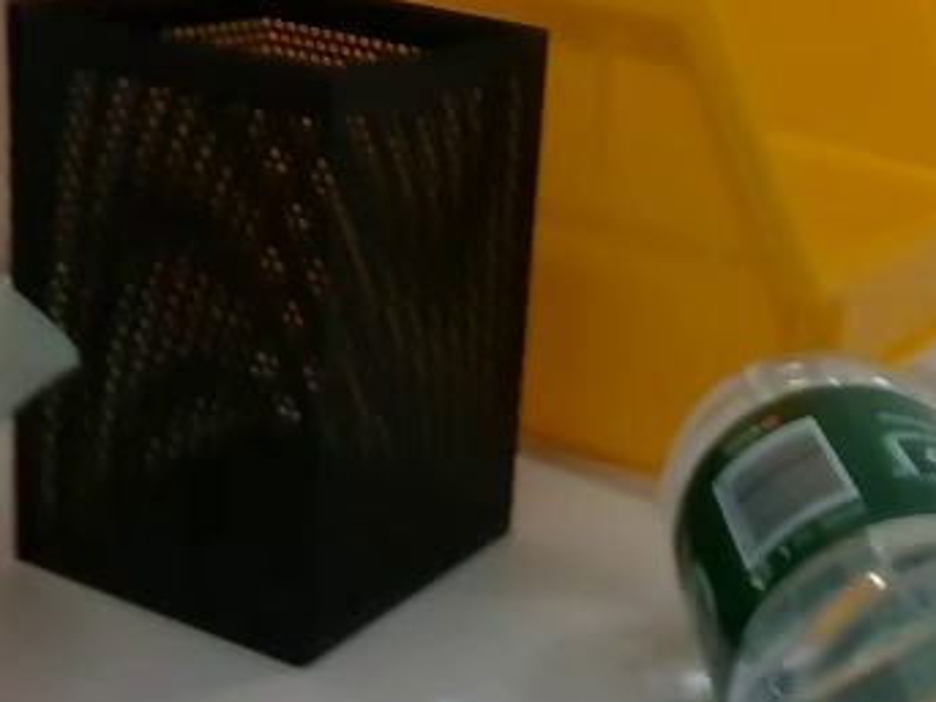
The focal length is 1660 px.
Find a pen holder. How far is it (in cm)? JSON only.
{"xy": [274, 310], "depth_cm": 28.6}
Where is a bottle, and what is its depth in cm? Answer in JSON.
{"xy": [915, 654], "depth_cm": 22.2}
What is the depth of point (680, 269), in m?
0.372
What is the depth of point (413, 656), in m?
0.308
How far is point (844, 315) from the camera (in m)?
0.367
